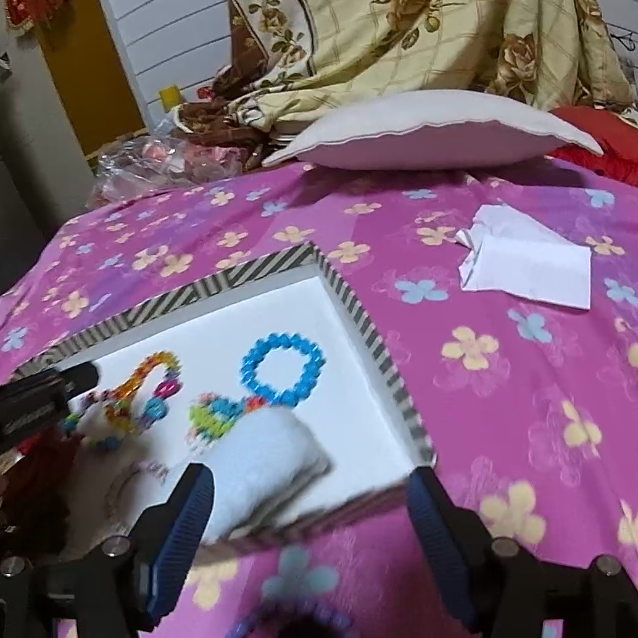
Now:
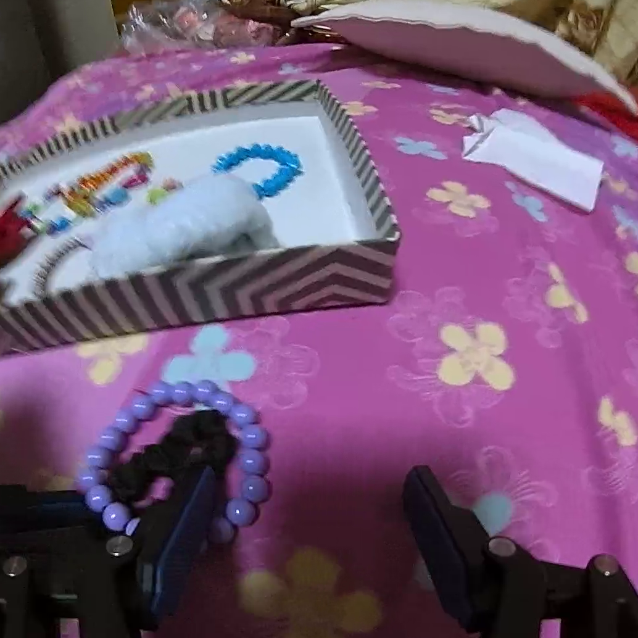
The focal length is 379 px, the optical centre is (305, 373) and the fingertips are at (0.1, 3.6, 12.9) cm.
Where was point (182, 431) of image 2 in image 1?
out of view
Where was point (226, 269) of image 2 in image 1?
[301, 521]
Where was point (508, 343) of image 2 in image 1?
[536, 496]
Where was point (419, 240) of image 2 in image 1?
[445, 414]
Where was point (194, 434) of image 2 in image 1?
out of view
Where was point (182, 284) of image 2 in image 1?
[266, 535]
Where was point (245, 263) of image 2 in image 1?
[316, 514]
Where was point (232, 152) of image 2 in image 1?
[254, 347]
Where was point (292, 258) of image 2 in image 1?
[355, 502]
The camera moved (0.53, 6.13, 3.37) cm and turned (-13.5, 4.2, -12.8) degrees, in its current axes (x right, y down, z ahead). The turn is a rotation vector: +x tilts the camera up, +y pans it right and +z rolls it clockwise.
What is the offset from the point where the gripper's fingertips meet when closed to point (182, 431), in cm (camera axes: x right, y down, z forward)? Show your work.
In image 1: out of view, so can't triangulate
Estimated depth ≈ 12.8 cm
Right of the camera ≈ -4.4 cm
Down from the camera ≈ 2.1 cm
From the fingertips = (right, down, depth) − fingertips = (-4.4, 2.1, 12.8) − (0.1, 3.6, 12.9) = (-4.5, -1.5, -0.1) cm
Would closing now pinch that exact spot? maybe
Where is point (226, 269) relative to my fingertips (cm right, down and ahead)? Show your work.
In image 1: (301, 521)
Lens distortion: too large to triangulate
Estimated depth ≈ 13.2 cm
Right of the camera ≈ -2.9 cm
Down from the camera ≈ -3.8 cm
From the fingertips = (right, down, depth) − fingertips = (-2.9, -3.8, 13.2) − (0.1, 3.6, 12.9) = (-3.0, -7.4, 0.3) cm
Would closing now pinch that exact spot? no
